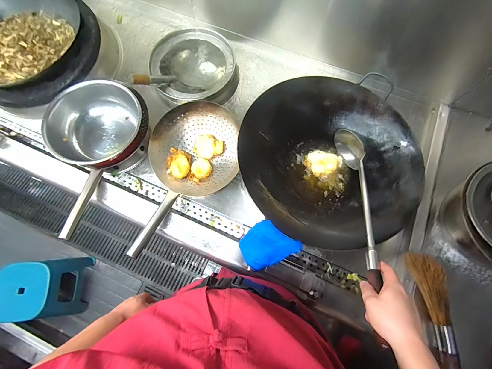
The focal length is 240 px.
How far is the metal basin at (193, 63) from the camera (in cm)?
86.9
